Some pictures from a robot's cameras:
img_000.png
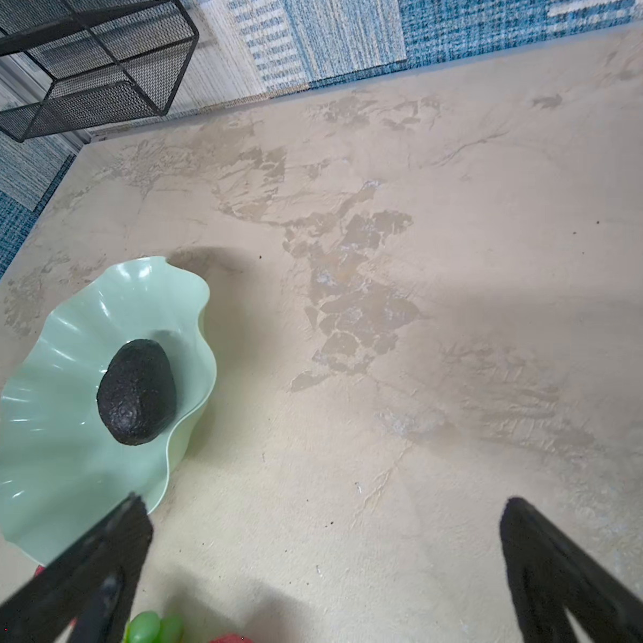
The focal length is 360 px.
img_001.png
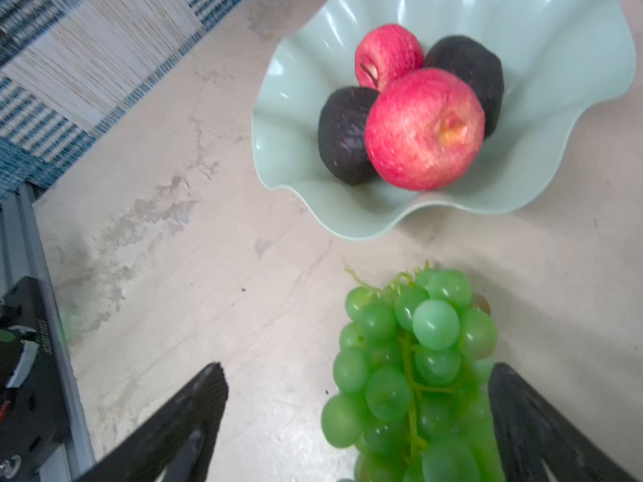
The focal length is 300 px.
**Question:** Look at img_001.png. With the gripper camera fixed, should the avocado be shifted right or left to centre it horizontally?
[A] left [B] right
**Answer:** A

